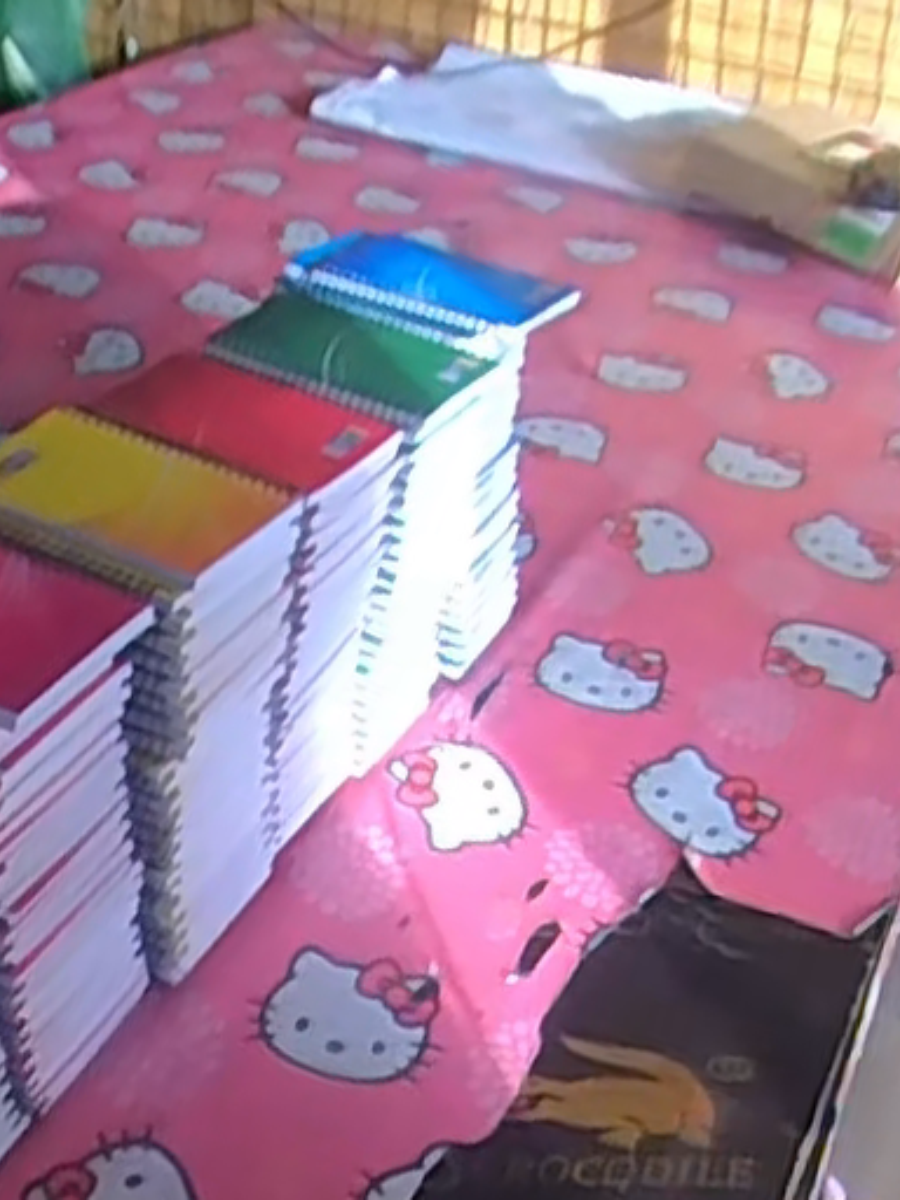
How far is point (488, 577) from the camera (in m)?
0.863
